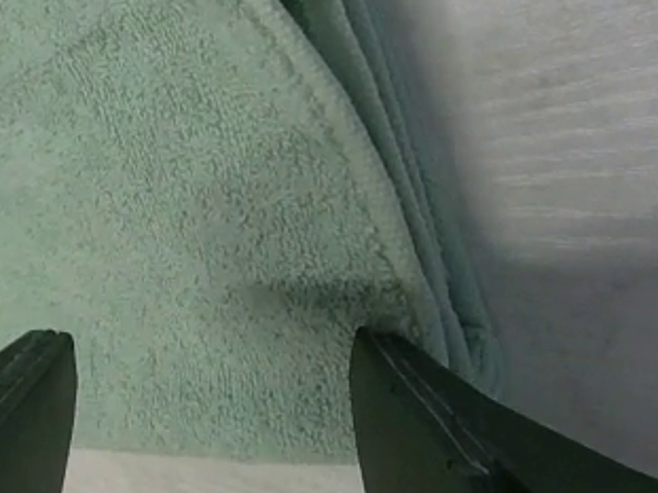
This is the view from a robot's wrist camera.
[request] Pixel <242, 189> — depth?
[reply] 6.1 inches
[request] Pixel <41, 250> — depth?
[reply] 8.1 inches
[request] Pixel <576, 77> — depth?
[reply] 4.8 inches
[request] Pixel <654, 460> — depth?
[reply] 5.4 inches
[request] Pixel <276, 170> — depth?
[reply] 5.8 inches
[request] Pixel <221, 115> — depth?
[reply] 5.9 inches
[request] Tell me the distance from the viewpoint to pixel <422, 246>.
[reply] 5.6 inches
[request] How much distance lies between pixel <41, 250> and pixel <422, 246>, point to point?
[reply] 4.3 inches
